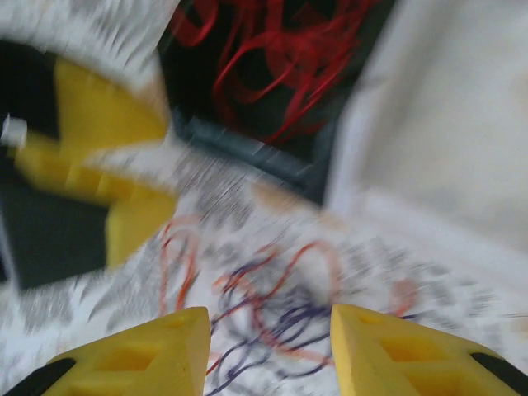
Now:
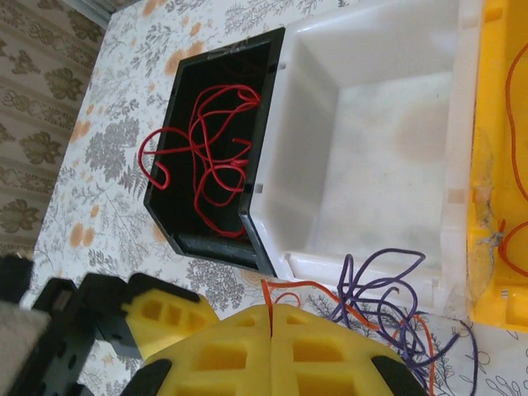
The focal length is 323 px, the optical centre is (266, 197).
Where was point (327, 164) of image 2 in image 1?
[415, 88]
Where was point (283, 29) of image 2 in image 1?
out of view
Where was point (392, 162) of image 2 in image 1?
[508, 112]
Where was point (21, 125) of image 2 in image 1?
out of view
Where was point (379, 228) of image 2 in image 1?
[463, 188]
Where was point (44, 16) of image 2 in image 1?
out of view
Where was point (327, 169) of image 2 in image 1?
[413, 95]
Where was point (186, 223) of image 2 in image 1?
[198, 104]
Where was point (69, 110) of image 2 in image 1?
out of view
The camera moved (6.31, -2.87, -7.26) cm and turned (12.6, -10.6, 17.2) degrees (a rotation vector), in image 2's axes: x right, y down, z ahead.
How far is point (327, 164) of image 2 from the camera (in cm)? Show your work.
Same point in image 1: (415, 88)
Lens distortion: small
Without the rotation = (415, 88) rotated by (-12.6, 10.6, -17.2) degrees = (450, 107)
Parallax in x = 450 − 327 = 123 px
Pixels from centre = 450 − 266 = 184 px
Depth = (focal length × move right − pixels from centre × move ahead) ÷ parallax = (323 × 6.31 − 184 × (-7.26)) ÷ 123 = (2038.13 − (-1335.84)) ÷ 123 = 3373.97 ÷ 123 = 27.4 cm
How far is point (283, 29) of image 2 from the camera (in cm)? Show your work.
Same point in image 1: out of view, so can't triangulate
Depth ≈ 23.4 cm
